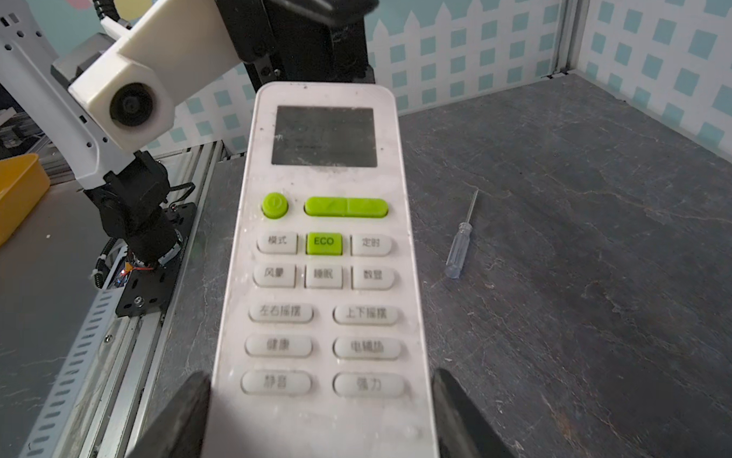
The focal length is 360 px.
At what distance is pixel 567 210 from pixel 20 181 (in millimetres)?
915

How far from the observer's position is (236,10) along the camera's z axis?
0.486 ft

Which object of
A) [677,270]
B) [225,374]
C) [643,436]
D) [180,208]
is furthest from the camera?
[180,208]

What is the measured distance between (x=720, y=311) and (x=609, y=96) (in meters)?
0.38

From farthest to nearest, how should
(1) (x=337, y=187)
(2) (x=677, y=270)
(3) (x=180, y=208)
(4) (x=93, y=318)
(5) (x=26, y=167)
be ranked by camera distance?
(5) (x=26, y=167)
(3) (x=180, y=208)
(4) (x=93, y=318)
(2) (x=677, y=270)
(1) (x=337, y=187)

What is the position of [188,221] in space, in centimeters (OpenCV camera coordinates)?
(-28.7, -1.2, 55.4)

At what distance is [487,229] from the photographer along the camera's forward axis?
47.1cm

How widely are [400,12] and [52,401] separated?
74.2 cm

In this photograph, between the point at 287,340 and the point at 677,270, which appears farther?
the point at 677,270

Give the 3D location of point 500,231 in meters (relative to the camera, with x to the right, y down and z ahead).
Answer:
(0.160, 0.000, 0.466)

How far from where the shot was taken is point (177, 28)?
151 mm

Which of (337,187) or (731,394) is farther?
(731,394)

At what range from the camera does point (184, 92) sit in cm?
17.4

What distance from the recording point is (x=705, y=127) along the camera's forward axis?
1.816 feet

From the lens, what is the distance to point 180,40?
15.5cm

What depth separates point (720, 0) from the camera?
489 millimetres

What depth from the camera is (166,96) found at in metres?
0.16

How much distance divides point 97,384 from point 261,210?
0.41 m

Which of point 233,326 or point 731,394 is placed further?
point 731,394

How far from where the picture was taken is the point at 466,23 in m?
0.69

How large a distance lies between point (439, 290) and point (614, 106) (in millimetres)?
436

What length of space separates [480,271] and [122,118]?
1.233ft

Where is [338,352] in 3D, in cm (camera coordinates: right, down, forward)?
(-0.8, 2.9, 9.6)
